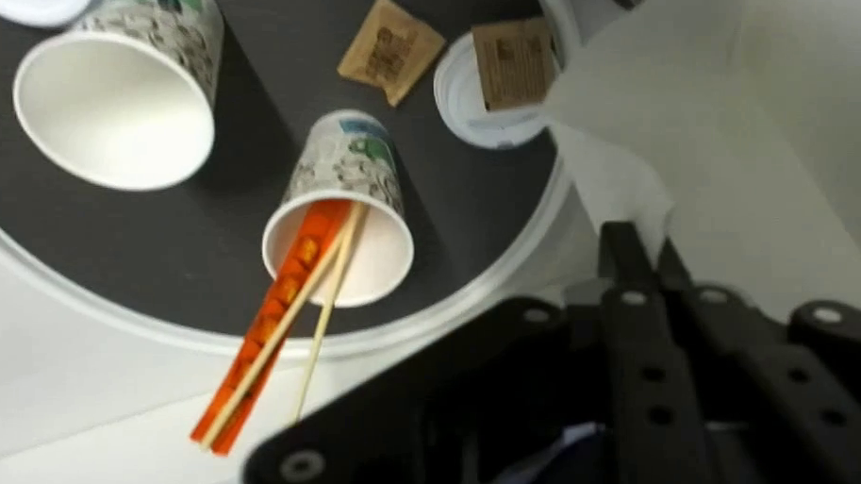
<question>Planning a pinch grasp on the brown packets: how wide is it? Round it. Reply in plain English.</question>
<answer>It measures about 5 centimeters.</answer>
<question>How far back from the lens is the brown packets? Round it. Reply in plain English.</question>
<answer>Its depth is about 46 centimeters.</answer>
